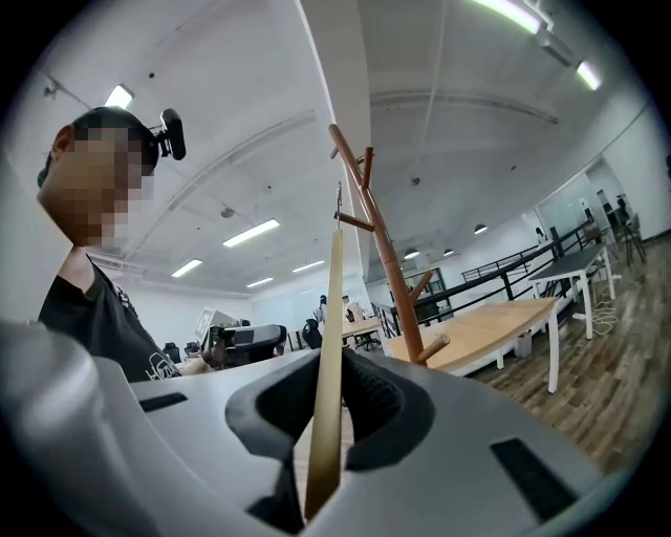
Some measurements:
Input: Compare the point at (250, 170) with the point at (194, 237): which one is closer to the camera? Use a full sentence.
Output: Checking the point at (250, 170) against the point at (194, 237), the one with less depth is the point at (250, 170).
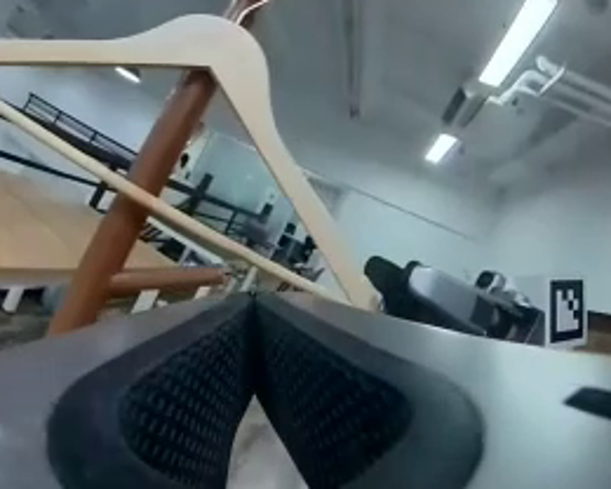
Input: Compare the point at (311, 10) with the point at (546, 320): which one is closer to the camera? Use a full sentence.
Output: Checking the point at (311, 10) against the point at (546, 320), the one with less depth is the point at (546, 320).
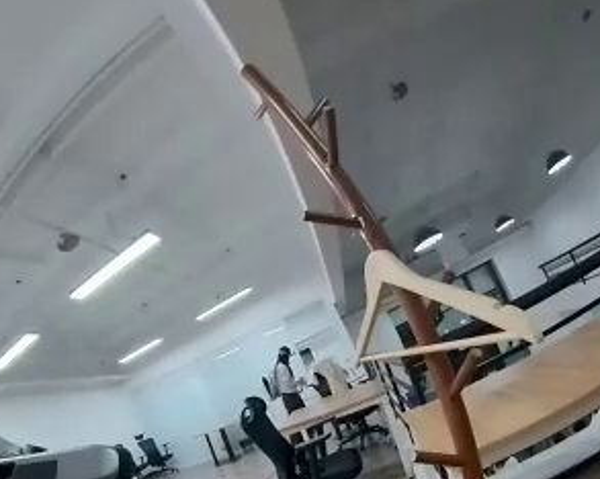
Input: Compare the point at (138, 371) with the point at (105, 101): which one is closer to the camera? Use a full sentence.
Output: Checking the point at (138, 371) against the point at (105, 101), the one with less depth is the point at (105, 101).
